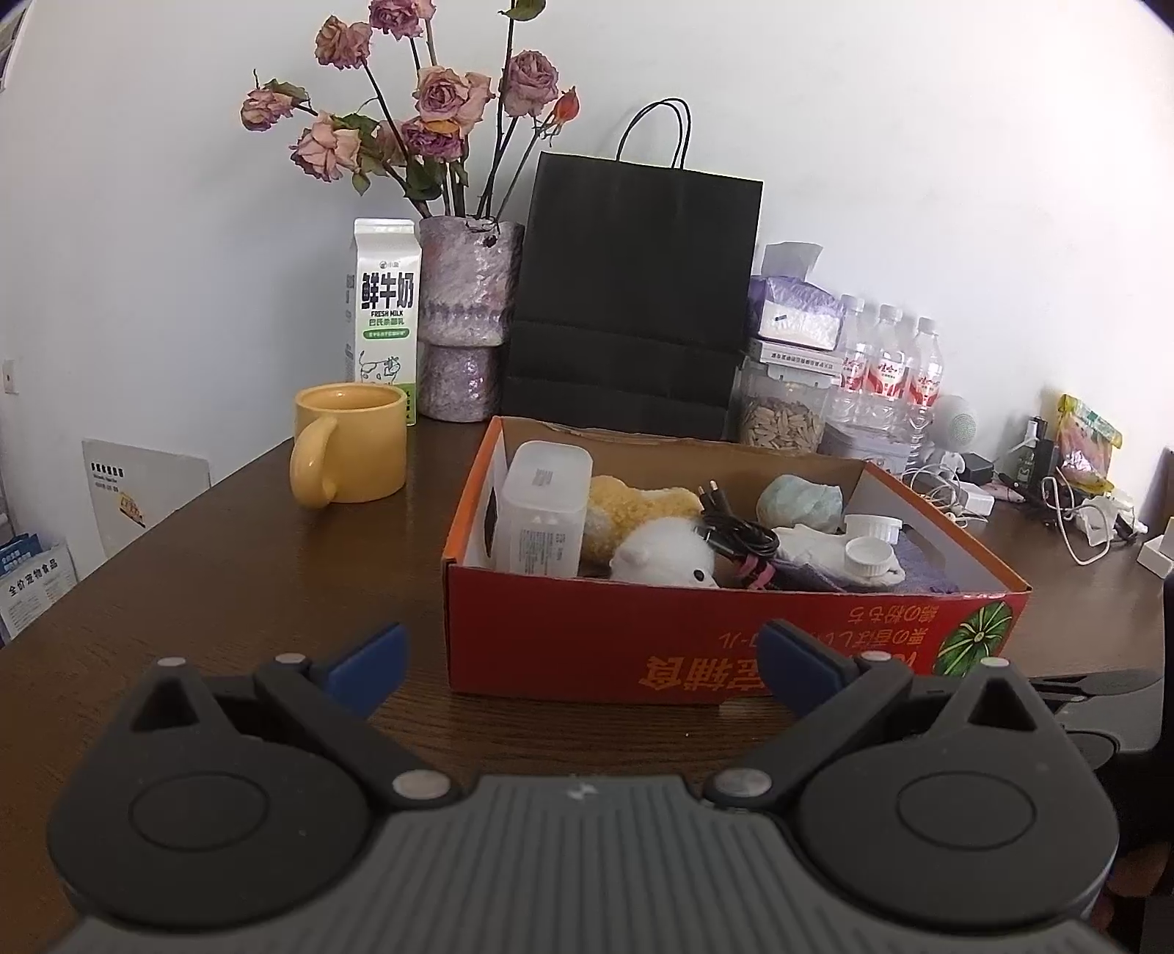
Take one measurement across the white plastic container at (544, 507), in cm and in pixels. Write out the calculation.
True size ≈ 4.1 cm
Edge pixels: (497, 503), (585, 515)
Size in pixels = √((585 - 497)² + (515 - 503)²) = 89 px
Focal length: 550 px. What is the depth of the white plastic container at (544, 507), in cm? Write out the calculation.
Depth = focal length × true size / size in pixels = 550 × 4.1 / 89 = 25.3 cm
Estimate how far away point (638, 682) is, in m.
0.235
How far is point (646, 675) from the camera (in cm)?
23.3
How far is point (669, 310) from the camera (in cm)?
56.8
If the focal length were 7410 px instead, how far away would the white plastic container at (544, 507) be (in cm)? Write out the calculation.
Depth = focal length × true size / size in pixels = 7410 × 4.1 / 89 = 341.4 cm
